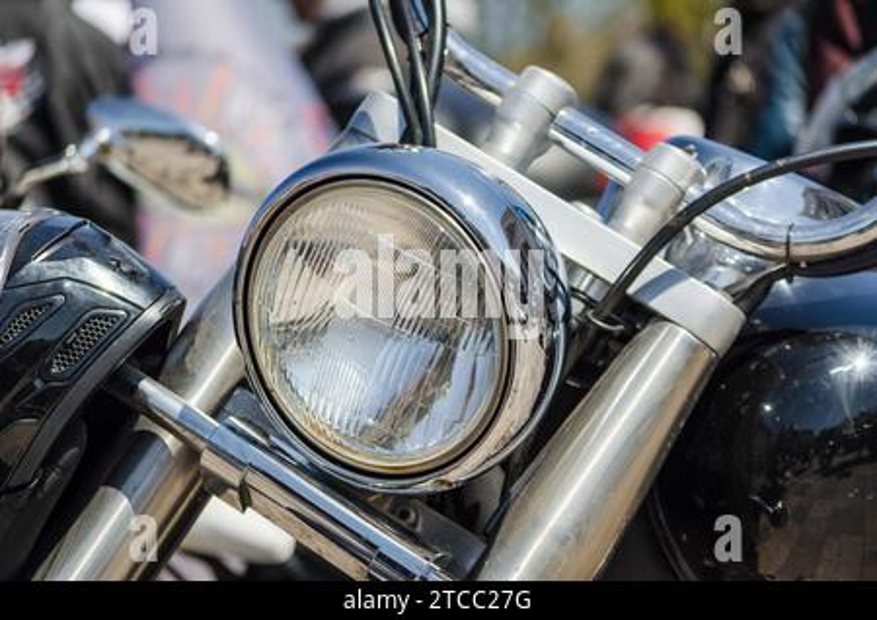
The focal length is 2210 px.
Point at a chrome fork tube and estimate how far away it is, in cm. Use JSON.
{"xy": [156, 463], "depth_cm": 131.6}
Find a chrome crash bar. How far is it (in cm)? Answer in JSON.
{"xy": [285, 492], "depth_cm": 126.9}
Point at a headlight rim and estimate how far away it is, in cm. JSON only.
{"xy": [425, 188], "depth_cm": 120.0}
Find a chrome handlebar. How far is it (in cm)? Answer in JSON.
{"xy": [562, 125], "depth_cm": 136.2}
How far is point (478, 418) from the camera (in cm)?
120.3
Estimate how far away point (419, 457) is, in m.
1.221
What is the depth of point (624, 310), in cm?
130.3
